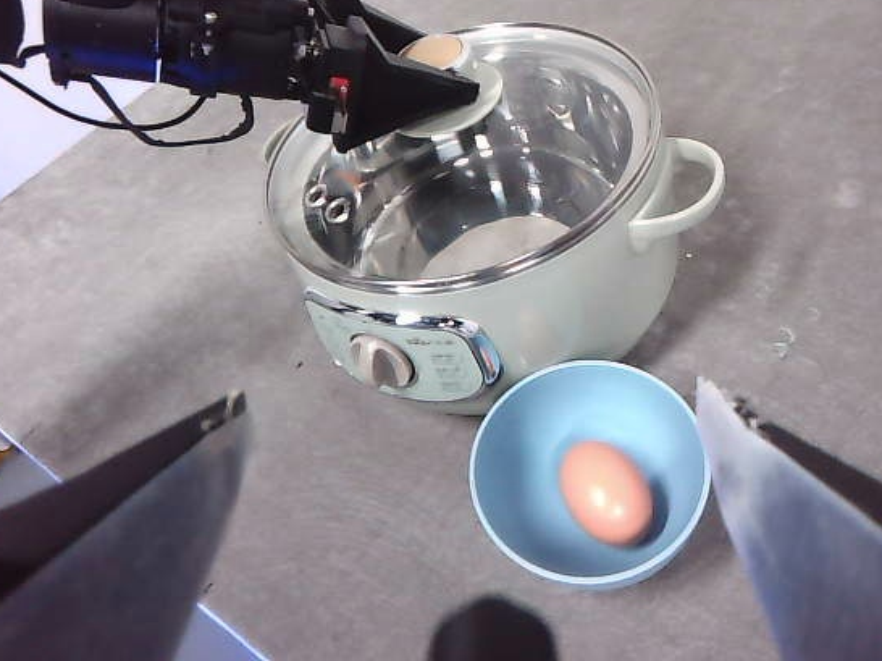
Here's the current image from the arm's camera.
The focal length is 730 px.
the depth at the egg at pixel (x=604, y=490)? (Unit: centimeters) 36.8 centimeters
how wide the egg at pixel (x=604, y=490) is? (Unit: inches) 2.2 inches
